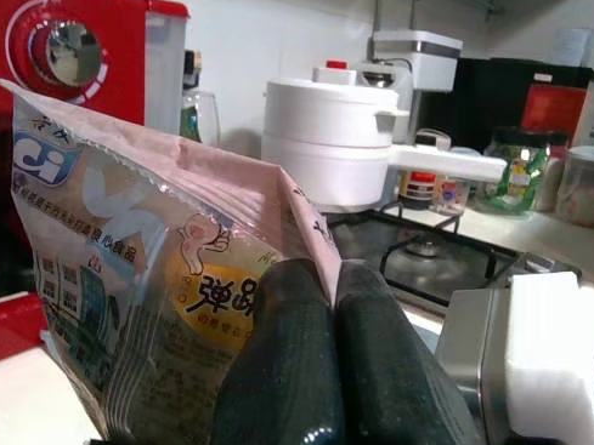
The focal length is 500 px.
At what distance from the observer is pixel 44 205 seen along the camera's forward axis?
0.14 meters

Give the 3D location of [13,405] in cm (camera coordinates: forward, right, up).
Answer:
(32.7, -19.2, -12.4)

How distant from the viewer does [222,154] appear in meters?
0.12

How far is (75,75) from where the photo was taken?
34.5 centimetres

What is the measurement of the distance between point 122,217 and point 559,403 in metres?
0.10

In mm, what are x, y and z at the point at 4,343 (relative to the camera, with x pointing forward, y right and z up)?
(367, -222, -92)

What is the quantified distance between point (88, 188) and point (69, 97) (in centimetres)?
26.9

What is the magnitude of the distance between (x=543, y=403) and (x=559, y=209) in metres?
0.94

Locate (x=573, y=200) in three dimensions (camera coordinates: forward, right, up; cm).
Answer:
(90.2, 49.8, 3.9)

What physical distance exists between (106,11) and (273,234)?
0.33 meters

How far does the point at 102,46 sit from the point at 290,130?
320mm

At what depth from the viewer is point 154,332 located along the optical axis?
0.12 metres

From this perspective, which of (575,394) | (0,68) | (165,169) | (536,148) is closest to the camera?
(575,394)

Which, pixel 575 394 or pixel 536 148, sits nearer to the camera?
pixel 575 394

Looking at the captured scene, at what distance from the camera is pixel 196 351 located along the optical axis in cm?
11.2

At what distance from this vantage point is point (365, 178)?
0.67 m

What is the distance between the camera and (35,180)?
0.449ft

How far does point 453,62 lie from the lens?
1077mm

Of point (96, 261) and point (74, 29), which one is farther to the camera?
point (74, 29)

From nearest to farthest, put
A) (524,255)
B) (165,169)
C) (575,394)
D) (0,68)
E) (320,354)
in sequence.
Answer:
1. (320,354)
2. (575,394)
3. (165,169)
4. (0,68)
5. (524,255)

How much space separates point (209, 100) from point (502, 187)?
21.35 inches

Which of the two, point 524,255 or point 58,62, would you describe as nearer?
point 58,62

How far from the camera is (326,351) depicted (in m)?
0.07
